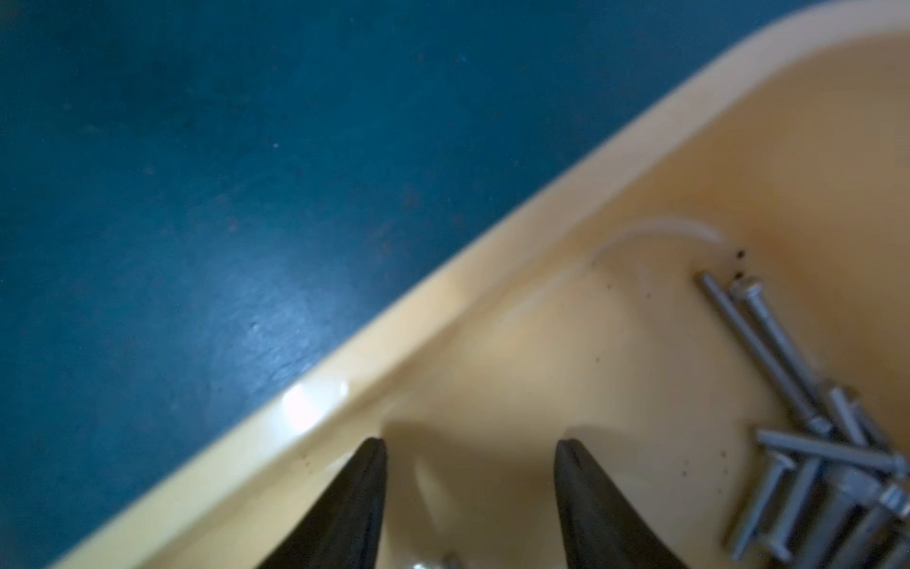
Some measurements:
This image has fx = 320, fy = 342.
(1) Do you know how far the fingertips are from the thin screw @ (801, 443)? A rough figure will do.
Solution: The gap is 4 in.
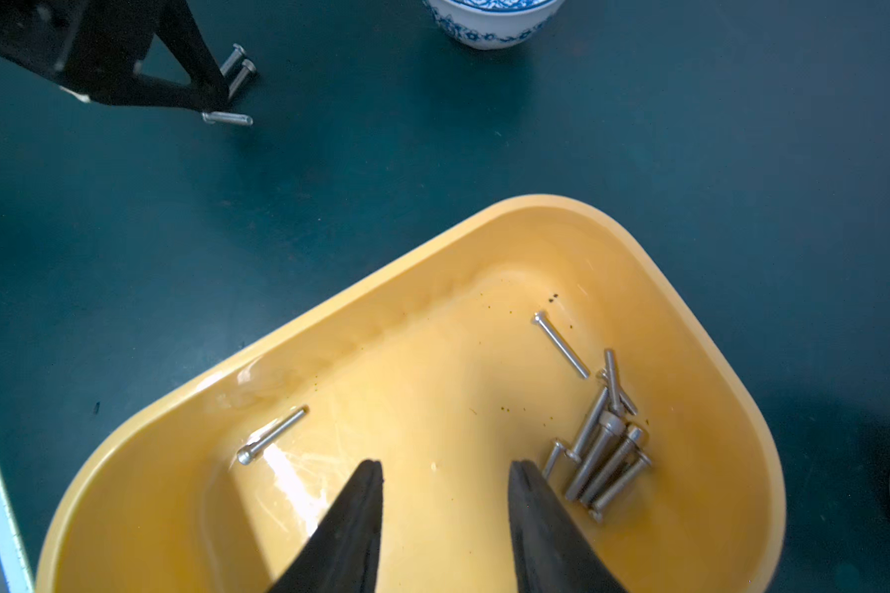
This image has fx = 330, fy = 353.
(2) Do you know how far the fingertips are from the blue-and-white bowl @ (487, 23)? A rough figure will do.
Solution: The gap is 9 in.
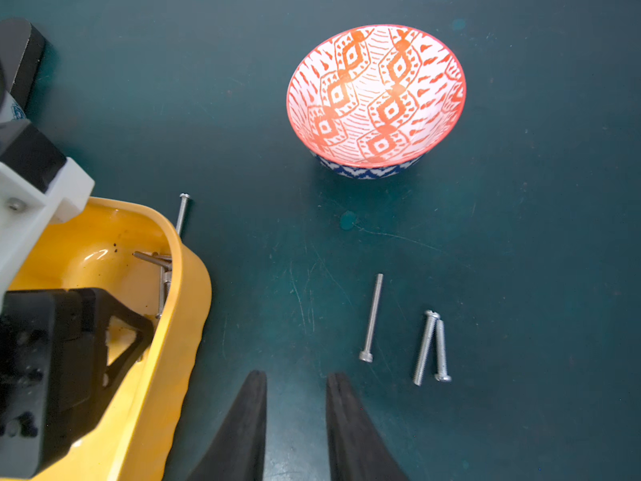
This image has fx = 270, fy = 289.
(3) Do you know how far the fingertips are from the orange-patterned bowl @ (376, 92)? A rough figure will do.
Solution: The gap is 9 in.
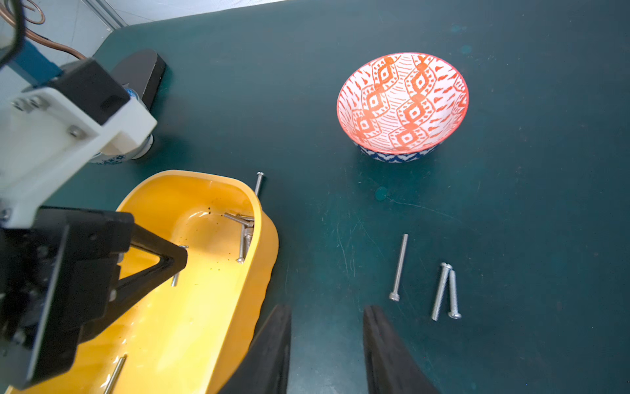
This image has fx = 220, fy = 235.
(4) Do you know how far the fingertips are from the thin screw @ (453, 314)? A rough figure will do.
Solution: The gap is 5 in.
